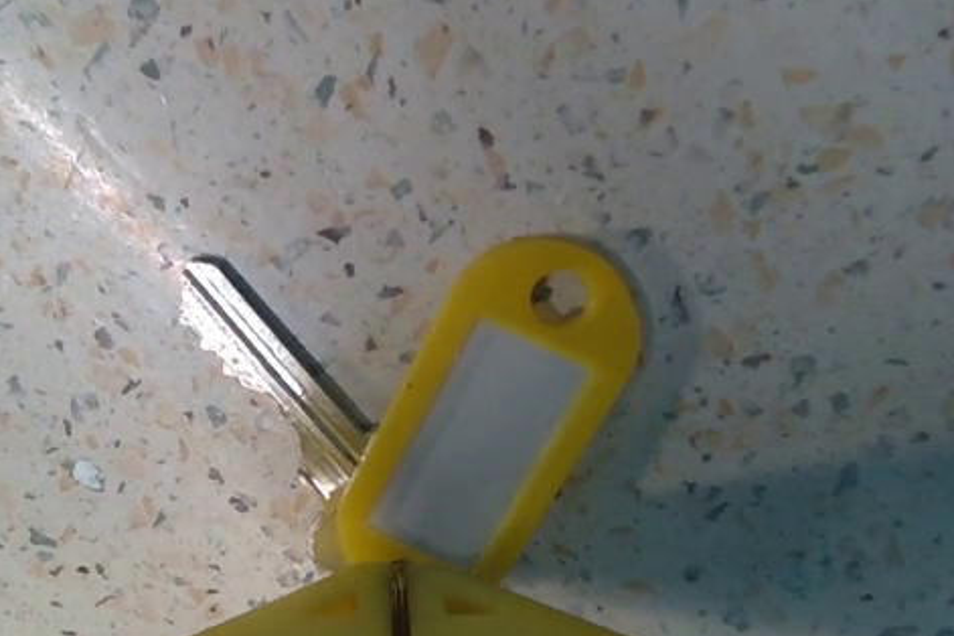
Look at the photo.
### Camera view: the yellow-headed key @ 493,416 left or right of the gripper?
Pretty sure it's right.

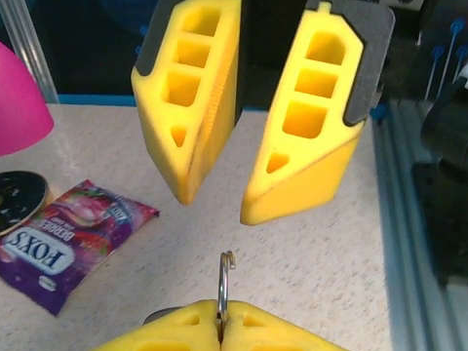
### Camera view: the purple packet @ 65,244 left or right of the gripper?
Pretty sure it's left.

